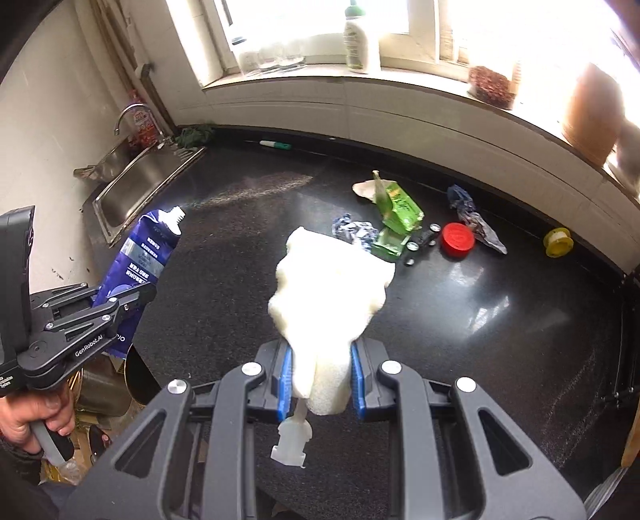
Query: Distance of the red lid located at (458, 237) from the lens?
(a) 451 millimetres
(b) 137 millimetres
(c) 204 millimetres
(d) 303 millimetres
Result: d
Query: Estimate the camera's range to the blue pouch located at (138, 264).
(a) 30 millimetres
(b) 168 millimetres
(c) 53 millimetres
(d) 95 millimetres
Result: b
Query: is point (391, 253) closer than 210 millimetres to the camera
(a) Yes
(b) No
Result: b
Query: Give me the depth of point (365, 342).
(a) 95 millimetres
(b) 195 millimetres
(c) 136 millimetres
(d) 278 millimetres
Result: a
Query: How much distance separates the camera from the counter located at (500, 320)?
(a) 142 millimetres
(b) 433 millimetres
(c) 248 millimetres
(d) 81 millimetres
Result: c
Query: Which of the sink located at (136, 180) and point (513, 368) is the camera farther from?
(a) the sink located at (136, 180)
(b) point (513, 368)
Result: a
